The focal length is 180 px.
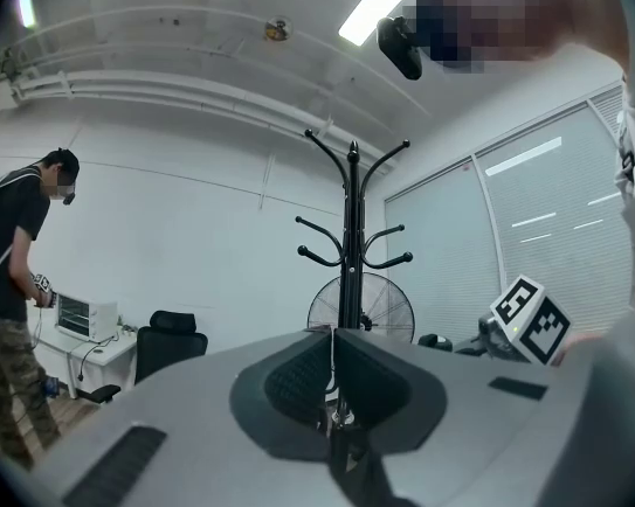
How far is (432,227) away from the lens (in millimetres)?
1383

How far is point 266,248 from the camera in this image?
5.195 ft

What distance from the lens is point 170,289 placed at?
118.7 centimetres

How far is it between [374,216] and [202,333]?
6.947ft

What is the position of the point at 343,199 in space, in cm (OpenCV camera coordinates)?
(30.9, -66.4, 206.4)

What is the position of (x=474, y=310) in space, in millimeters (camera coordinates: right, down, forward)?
(1113, 422, 964)

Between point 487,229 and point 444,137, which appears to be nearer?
point 487,229

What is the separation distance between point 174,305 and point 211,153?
143.5 cm

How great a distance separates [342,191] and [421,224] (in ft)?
3.416

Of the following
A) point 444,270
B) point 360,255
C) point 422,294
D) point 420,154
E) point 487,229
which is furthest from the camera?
point 420,154

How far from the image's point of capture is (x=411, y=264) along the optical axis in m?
1.543

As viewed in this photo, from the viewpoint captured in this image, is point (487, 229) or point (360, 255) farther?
point (487, 229)

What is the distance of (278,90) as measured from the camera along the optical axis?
1.588m

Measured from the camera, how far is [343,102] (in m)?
1.554

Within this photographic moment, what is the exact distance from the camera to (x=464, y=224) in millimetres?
1111

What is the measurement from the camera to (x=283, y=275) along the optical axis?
160.2 cm

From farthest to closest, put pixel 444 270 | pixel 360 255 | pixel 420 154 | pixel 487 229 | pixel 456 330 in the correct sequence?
pixel 420 154 → pixel 444 270 → pixel 456 330 → pixel 487 229 → pixel 360 255

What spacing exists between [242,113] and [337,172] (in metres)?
1.283

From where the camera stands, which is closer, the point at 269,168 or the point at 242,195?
the point at 242,195

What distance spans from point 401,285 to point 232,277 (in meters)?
1.556

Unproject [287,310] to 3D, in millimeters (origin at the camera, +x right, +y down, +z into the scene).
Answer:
(-278, 514, 1554)

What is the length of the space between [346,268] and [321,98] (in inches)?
92.52

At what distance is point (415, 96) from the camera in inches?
60.45
